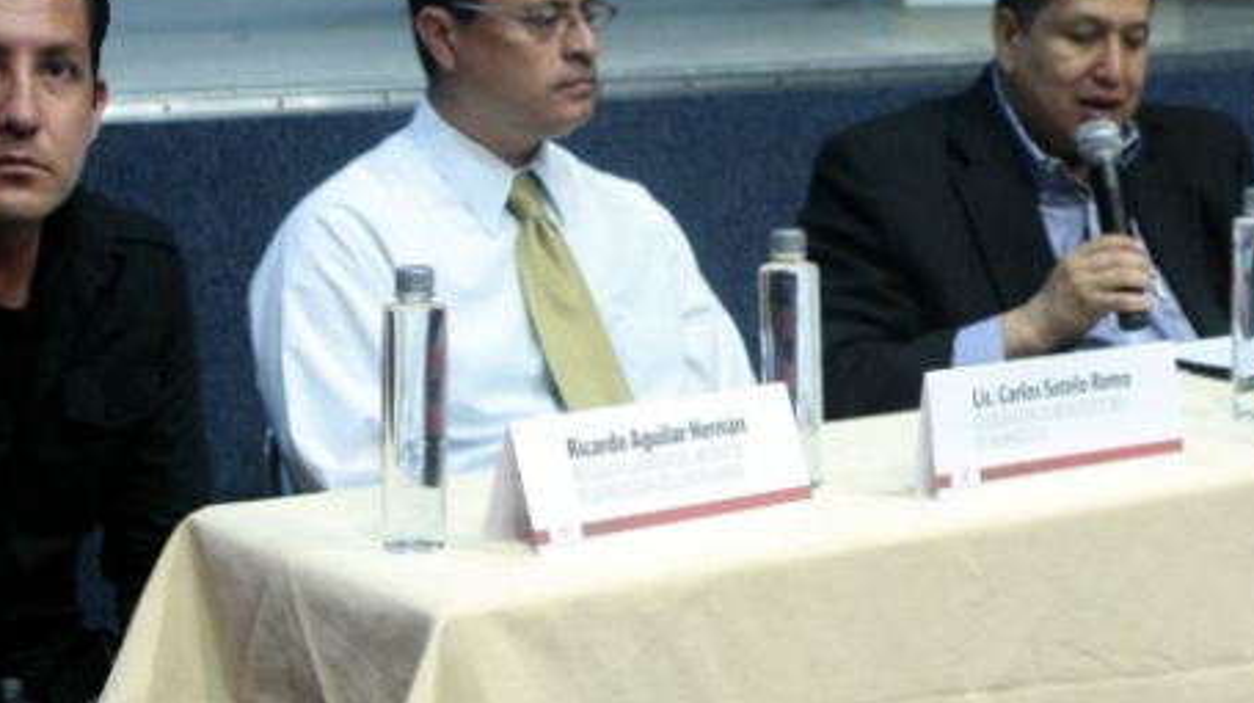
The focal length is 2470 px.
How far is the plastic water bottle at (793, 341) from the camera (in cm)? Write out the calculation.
Opposite edges: (803, 230), (813, 484)
Actual size ~ 20.2 cm
Size in the image = sqrt((813 - 803)**2 + (484 - 230)**2) = 254 px
Depth = focal length * actual size / size in the image = 2470 * 20.2 / 254 = 196.4 cm
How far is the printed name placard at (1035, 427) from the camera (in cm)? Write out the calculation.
Opposite edges: (921, 436), (1180, 399)
Actual size ~ 21.0 cm
Size in the image = sqrt((1180 - 921)**2 + (436 - 399)**2) = 262 px
Depth = focal length * actual size / size in the image = 2470 * 21.0 / 262 = 198.0 cm
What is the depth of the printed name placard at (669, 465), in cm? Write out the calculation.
Opposite edges: (491, 493), (806, 446)
Actual size ~ 23.2 cm
Size in the image = sqrt((806 - 491)**2 + (493 - 446)**2) = 318 px
Depth = focal length * actual size / size in the image = 2470 * 23.2 / 318 = 180.2 cm
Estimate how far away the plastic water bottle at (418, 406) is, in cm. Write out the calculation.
Opposite edges: (415, 264), (413, 551)
Actual size ~ 20.5 cm
Size in the image = sqrt((415 - 413)**2 + (551 - 264)**2) = 287 px
Depth = focal length * actual size / size in the image = 2470 * 20.5 / 287 = 176.4 cm
